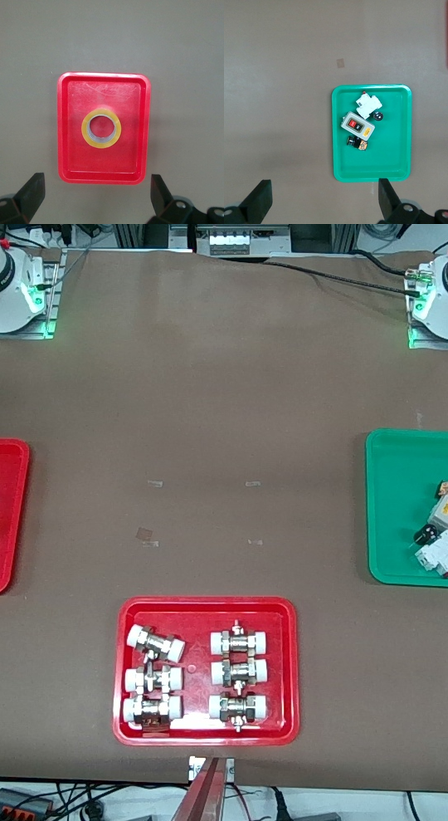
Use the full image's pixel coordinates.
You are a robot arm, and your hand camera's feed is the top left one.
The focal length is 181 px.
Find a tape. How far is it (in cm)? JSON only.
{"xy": [85, 131], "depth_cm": 50.5}
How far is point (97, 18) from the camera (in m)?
0.512
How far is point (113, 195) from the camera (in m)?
0.586
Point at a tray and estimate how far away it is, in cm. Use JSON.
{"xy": [73, 158], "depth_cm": 56.8}
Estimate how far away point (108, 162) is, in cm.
56.8
